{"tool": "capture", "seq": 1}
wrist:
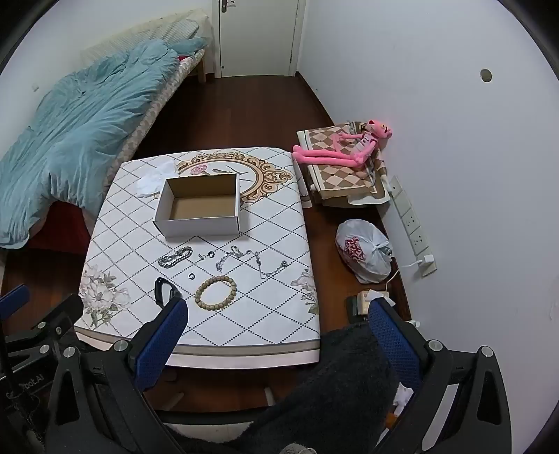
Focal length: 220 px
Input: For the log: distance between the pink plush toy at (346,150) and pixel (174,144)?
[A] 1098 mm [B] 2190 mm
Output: A
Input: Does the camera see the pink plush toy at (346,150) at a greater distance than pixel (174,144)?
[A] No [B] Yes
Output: A
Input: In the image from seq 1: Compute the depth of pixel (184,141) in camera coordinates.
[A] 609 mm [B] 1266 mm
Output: B
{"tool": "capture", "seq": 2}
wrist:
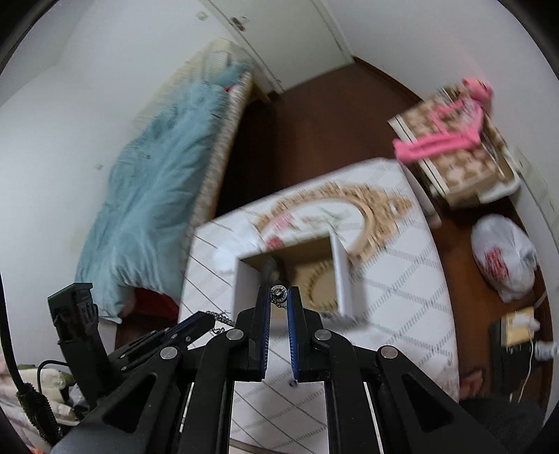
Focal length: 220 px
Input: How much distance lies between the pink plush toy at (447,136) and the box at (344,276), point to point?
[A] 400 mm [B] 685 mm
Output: B
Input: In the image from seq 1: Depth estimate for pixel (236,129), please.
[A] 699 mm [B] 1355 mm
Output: B
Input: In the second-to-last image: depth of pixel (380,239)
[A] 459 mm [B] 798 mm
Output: B
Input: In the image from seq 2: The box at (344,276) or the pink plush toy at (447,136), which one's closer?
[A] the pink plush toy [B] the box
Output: B
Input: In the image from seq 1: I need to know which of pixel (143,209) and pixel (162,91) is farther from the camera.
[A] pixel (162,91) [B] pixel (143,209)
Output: A
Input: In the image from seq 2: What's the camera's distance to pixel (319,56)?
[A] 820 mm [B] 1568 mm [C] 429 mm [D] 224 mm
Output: B
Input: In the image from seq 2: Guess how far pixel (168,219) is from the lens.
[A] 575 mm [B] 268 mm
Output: A
